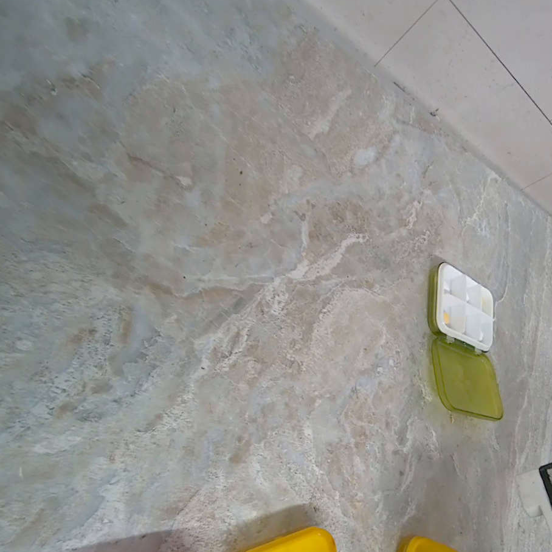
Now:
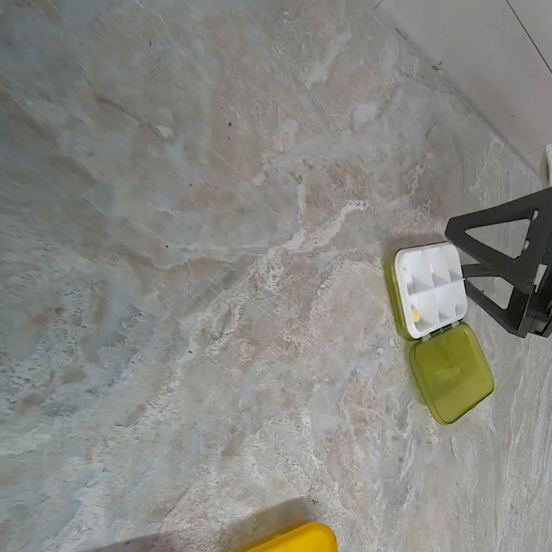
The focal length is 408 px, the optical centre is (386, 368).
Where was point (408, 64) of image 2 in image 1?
[405, 112]
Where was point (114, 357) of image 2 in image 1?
[136, 372]
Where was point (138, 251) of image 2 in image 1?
[160, 282]
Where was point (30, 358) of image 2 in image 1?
[66, 372]
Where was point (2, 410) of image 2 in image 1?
[42, 415]
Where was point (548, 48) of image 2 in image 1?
[535, 91]
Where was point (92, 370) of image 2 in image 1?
[118, 382]
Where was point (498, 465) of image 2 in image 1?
[503, 484]
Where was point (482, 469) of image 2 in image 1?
[486, 487]
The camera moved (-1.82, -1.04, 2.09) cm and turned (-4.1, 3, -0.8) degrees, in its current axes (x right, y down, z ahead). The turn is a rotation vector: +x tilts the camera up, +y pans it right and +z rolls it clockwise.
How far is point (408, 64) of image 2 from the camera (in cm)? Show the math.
Match in image 1: (405, 112)
Lens distortion: small, but non-square pixels can throw off triangulation
Depth by eye ≈ 36.4 cm
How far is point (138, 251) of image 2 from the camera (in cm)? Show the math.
Match in image 1: (160, 282)
Lens distortion: small, but non-square pixels can throw off triangulation
Depth by eye ≈ 19.2 cm
